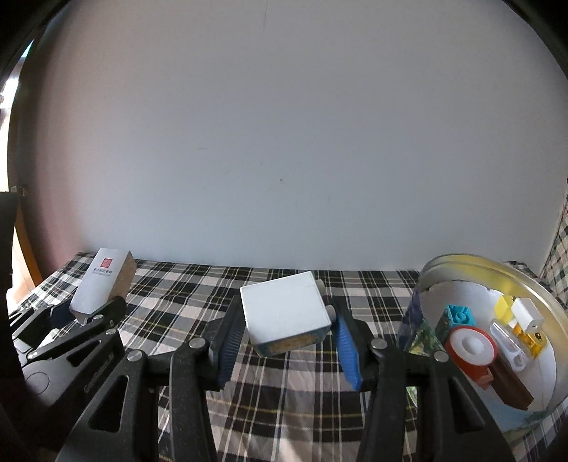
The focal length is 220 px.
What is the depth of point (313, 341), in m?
0.098
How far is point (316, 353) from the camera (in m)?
0.191
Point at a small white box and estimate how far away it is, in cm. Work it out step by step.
Position in the image: (284, 309)
Endpoints: (246, 324), (324, 303)
Apparent size = √((324 - 246)² + (324 - 303)²) = 81 px
True size ≈ 3.7 cm
Depth = focal length · true size / apparent size = 220 · 3.7 / 81 = 10.0 cm
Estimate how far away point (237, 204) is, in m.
0.306
